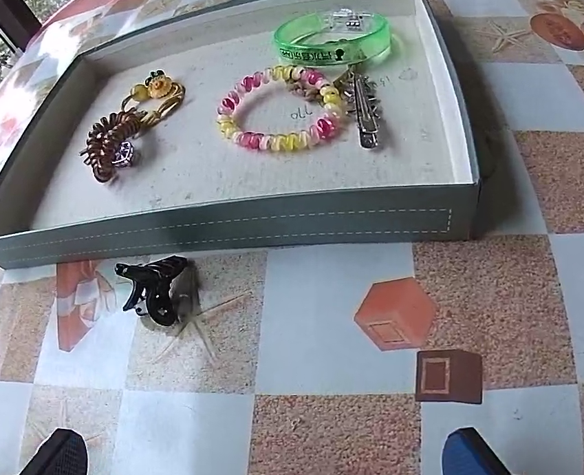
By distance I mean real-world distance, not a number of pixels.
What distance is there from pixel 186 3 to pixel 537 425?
474 millimetres

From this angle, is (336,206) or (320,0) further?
(320,0)

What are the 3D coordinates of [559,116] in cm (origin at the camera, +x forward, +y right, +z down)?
(19.9, 15.0, -7.5)

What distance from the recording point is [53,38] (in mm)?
479

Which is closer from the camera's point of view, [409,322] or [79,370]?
[409,322]

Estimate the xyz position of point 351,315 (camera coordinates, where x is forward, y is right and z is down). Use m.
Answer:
(0.166, 0.024, 0.031)

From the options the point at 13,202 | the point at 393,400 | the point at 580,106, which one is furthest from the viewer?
the point at 13,202

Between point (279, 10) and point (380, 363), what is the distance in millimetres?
269

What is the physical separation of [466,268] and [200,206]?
0.11 metres

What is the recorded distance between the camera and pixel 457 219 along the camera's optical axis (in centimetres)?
15.9

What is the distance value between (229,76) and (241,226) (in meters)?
0.15

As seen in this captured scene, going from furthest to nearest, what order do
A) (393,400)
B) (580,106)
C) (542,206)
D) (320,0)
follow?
(320,0)
(580,106)
(542,206)
(393,400)

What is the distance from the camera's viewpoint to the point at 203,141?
24.4 centimetres

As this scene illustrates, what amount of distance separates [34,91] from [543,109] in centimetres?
46.8

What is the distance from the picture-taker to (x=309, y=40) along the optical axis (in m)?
0.28

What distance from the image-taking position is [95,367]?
0.18 meters

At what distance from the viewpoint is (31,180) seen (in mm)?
274

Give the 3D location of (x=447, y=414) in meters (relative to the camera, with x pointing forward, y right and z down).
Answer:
(0.135, 0.057, 0.061)

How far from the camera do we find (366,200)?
15.7 cm

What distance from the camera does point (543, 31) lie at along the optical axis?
0.24 meters

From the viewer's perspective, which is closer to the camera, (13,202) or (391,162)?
(391,162)

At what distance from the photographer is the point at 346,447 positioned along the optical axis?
137mm

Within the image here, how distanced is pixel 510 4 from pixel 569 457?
12.57 inches
